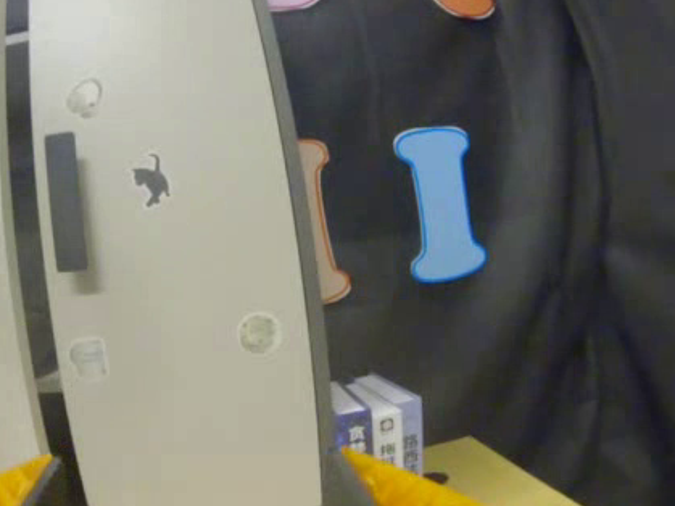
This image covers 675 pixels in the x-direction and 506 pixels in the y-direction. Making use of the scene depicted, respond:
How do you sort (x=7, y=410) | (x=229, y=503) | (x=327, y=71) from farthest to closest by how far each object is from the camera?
(x=327, y=71), (x=229, y=503), (x=7, y=410)

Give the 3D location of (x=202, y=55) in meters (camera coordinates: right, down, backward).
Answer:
(-0.131, -0.236, -0.494)

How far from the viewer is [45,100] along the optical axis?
0.452 m

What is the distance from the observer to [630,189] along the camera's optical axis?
0.958 metres

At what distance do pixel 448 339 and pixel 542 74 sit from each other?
0.644m

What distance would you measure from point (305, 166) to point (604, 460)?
3.344 ft

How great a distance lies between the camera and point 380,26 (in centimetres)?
91.6

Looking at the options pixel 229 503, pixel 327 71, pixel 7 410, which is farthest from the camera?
pixel 327 71

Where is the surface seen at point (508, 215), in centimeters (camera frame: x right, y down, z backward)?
(34.6, -8.2, -99.7)

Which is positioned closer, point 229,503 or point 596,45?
point 229,503

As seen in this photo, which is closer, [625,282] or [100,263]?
[100,263]

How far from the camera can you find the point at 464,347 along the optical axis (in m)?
0.993

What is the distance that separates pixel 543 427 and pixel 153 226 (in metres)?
1.002

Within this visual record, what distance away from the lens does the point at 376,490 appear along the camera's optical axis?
5.04 inches

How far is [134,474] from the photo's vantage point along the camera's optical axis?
454 mm

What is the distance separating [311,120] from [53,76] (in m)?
0.495

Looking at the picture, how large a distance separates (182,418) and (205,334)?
99 millimetres

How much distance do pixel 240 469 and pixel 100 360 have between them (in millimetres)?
192

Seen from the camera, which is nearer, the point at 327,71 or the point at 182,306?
the point at 182,306

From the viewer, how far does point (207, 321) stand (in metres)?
0.481

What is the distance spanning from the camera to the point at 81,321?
17.75 inches

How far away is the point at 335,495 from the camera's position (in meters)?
0.141

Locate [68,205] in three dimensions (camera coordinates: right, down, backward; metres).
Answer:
(-0.251, -0.052, -0.437)
